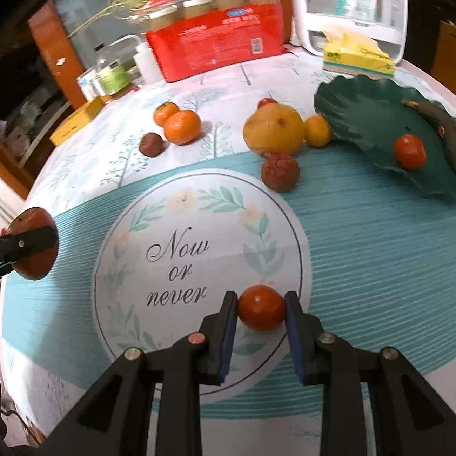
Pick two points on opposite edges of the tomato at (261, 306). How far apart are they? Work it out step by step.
Real size ≈ 2.6 cm
Edges: (261, 284), (261, 332)
Size in the image = 332 - 284 = 48 px
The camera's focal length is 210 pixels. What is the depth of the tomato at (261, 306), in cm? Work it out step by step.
Distance = focal length · real size / size in the image = 210 · 2.6 / 48 = 11.4 cm
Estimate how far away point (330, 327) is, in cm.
12.6
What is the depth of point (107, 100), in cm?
41.5
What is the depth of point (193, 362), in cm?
6.6
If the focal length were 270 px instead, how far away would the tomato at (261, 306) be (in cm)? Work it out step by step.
Distance = focal length · real size / size in the image = 270 · 2.6 / 48 = 14.6 cm
